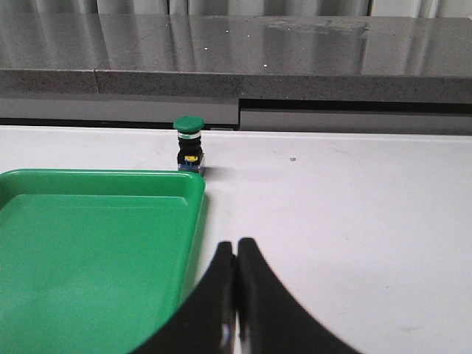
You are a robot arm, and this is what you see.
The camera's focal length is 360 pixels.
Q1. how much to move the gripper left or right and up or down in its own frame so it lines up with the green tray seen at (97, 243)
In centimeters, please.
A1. left by 14.1, down by 13.0

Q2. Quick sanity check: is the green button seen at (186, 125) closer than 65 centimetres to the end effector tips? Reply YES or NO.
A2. YES

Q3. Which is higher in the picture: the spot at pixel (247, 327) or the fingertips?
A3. the fingertips

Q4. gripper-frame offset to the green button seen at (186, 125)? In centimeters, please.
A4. left by 5.9, down by 3.2, forward by 32.9

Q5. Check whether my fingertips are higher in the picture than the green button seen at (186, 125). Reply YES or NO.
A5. NO

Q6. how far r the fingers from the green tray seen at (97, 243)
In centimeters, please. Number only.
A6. 29.5

